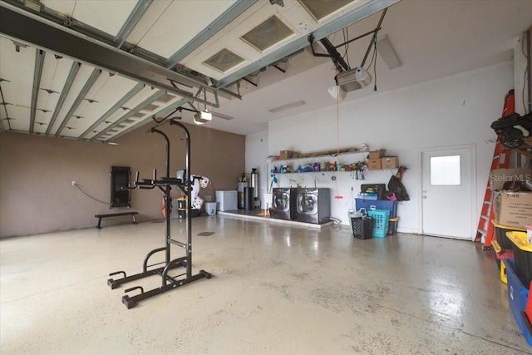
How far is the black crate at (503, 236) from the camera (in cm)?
272.3
